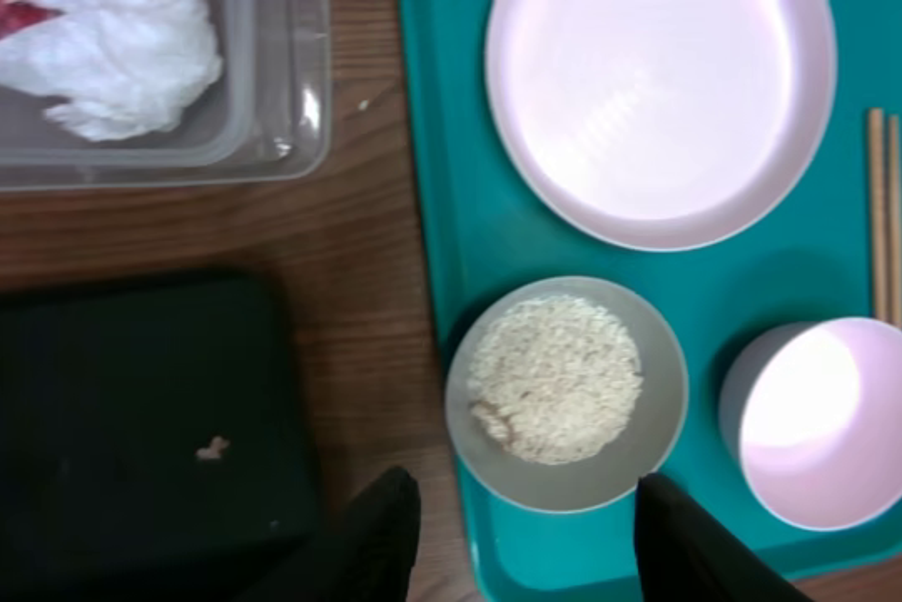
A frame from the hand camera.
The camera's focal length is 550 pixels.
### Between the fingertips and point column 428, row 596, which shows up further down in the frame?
Point column 428, row 596

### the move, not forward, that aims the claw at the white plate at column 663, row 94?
Right: 7 cm, then up: 4 cm

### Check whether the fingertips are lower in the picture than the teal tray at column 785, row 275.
Yes

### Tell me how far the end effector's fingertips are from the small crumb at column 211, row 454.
26 cm

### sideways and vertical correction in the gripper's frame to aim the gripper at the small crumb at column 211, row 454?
Left: 17 cm, then down: 13 cm

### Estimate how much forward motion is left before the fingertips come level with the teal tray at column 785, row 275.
23 cm

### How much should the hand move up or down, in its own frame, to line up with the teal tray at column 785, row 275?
Down: 6 cm

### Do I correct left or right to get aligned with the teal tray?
Right

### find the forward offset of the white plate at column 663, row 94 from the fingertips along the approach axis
24 cm

